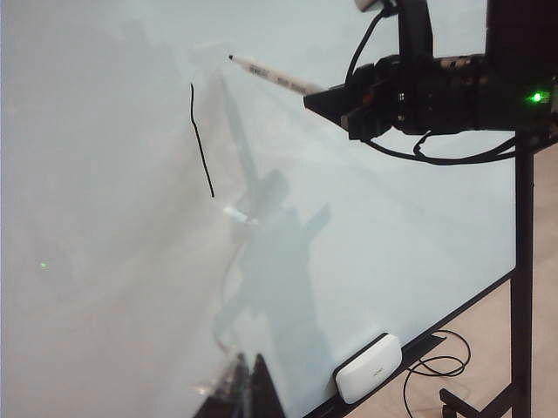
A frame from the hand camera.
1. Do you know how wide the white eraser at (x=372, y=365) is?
Somewhere near 6.2 centimetres.
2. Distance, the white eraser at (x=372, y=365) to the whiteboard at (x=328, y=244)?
They're about 22.3 centimetres apart.
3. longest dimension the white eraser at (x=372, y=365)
13.1 centimetres, roughly.
